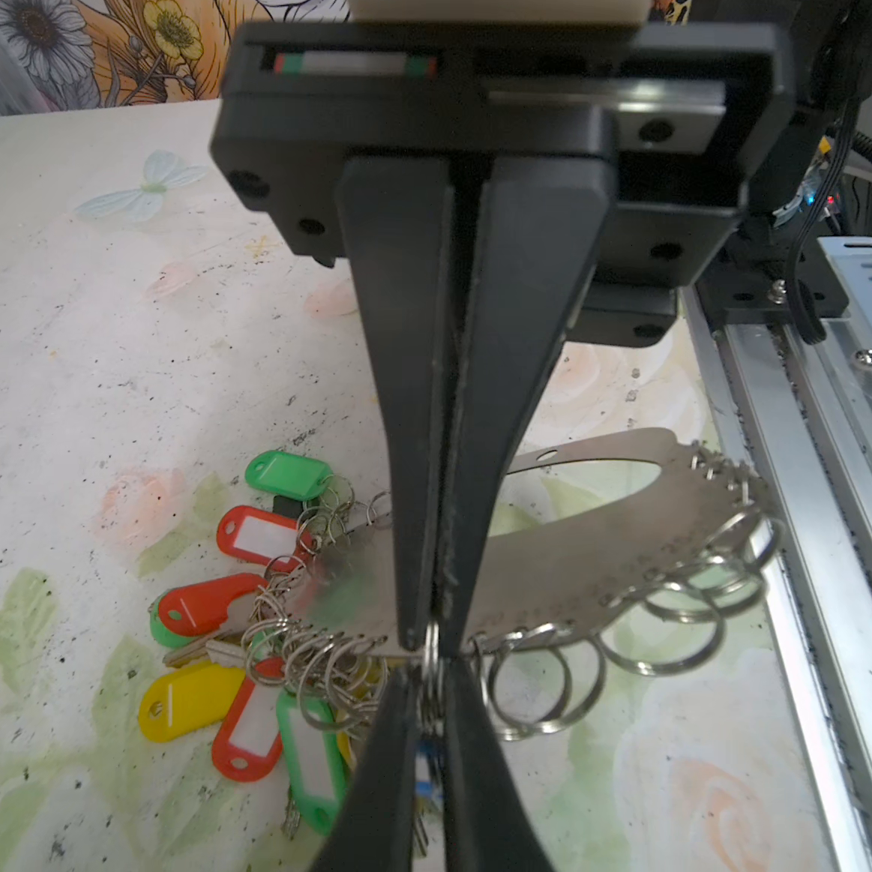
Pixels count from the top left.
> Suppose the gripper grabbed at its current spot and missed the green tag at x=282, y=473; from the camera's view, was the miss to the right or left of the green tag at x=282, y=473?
right
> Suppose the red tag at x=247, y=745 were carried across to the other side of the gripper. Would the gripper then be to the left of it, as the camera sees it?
yes
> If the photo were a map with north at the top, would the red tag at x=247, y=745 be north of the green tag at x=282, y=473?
no
